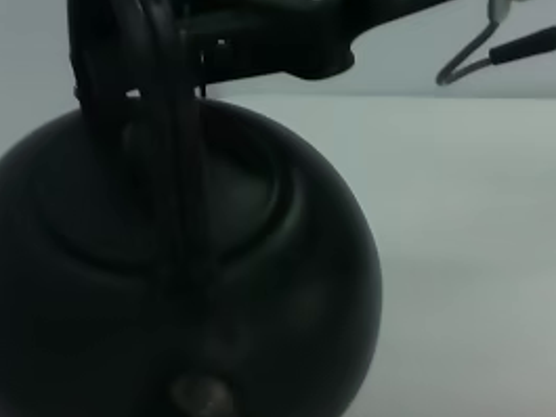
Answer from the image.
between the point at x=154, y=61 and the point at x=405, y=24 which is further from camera The point at x=405, y=24, by depth.
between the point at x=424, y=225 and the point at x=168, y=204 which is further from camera The point at x=424, y=225, by depth.
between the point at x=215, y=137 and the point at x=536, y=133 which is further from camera The point at x=536, y=133, by depth.
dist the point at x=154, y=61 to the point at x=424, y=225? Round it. approx 39 centimetres
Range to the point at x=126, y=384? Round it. The camera is 34 centimetres from the point at x=126, y=384.
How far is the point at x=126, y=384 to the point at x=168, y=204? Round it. ~5 centimetres
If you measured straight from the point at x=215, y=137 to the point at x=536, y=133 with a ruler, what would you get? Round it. That's roughly 46 centimetres.
